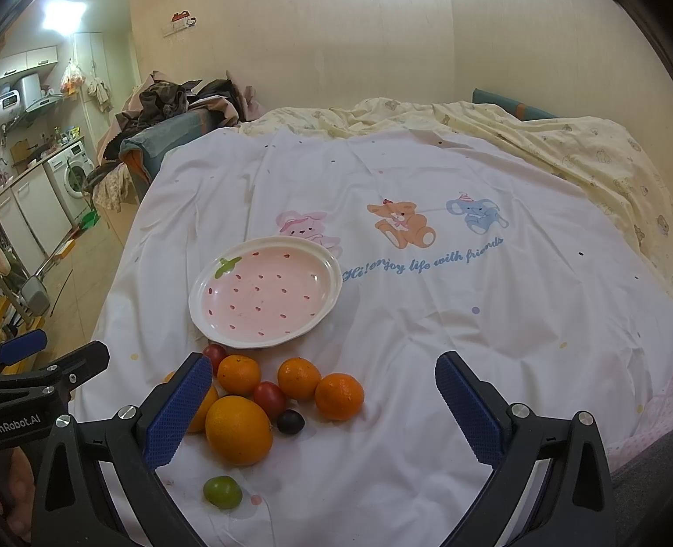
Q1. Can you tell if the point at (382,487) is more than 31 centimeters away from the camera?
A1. no

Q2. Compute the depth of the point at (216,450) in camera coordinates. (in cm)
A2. 17.2 centimeters

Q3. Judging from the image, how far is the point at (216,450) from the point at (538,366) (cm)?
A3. 33.6 centimeters

